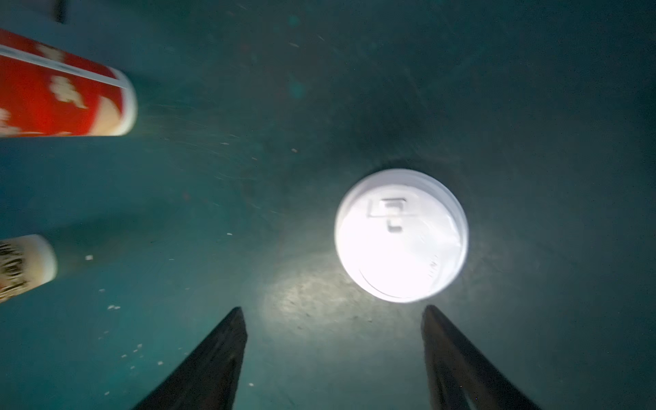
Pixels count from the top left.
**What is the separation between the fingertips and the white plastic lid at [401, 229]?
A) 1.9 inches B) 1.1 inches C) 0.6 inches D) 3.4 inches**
D

